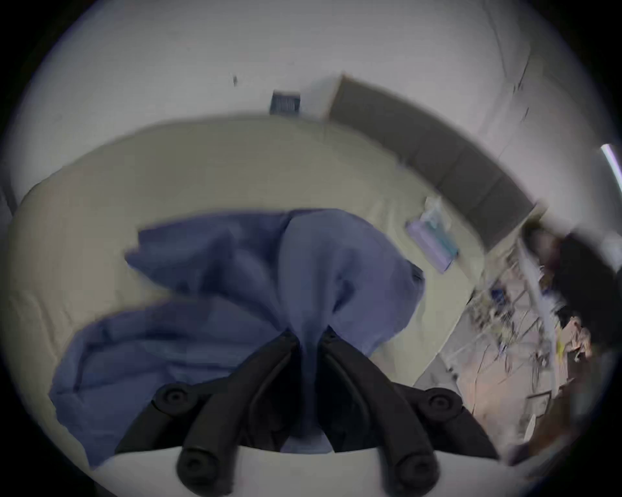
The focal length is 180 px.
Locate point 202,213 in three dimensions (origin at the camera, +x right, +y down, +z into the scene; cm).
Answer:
(-19.1, -6.4, 28.4)

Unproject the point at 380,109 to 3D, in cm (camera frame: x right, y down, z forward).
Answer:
(32.5, -65.9, 66.0)

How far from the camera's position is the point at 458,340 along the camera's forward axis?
2.534 feet

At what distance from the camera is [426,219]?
483 millimetres

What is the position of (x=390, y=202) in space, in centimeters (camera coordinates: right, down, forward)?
(22.2, -13.1, 47.3)

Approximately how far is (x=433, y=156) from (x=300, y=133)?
1.723 feet

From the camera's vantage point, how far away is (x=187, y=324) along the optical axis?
0.170 meters

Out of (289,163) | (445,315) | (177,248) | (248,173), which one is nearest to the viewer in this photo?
(177,248)

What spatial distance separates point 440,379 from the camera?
651mm

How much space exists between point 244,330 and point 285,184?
313 millimetres

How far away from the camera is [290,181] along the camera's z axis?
1.318 ft

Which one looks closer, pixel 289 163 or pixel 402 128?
pixel 289 163

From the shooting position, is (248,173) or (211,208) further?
(248,173)

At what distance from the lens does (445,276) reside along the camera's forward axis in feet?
1.222

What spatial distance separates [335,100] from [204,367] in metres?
1.261

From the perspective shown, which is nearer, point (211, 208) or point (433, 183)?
point (211, 208)

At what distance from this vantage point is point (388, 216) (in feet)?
1.409

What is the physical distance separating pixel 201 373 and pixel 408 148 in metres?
0.903

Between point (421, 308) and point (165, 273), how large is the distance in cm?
42.5

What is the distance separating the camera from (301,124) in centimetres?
69.4

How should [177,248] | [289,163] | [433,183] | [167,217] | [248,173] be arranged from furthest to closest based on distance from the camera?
[433,183] → [289,163] → [248,173] → [167,217] → [177,248]

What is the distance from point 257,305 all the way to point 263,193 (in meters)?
0.239

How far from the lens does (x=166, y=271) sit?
0.636 ft
